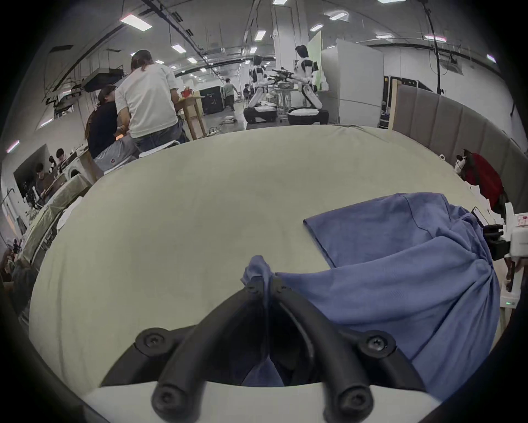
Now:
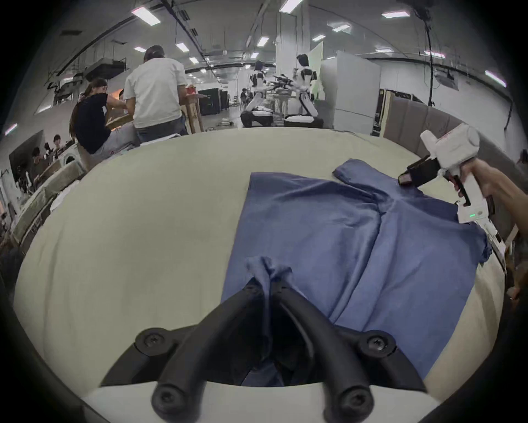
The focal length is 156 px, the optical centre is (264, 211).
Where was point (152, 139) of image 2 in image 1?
[150, 149]
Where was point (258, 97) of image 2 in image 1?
[259, 93]
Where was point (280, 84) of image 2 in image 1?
[281, 78]
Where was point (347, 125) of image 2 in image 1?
[354, 116]
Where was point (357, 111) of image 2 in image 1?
[362, 100]
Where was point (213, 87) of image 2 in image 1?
[215, 86]
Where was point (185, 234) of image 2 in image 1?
[160, 280]
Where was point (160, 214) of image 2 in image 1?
[141, 252]
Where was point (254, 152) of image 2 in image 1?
[243, 164]
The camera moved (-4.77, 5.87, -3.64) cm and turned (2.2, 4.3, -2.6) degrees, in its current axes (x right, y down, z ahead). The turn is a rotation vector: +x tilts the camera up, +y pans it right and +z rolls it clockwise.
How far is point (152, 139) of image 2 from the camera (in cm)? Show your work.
Same point in image 1: (150, 149)
Lens distortion: too large to triangulate
Depth: about 85.4 cm
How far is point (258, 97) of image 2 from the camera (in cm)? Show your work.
Same point in image 1: (259, 93)
Lens distortion: too large to triangulate
Depth: about 277.4 cm
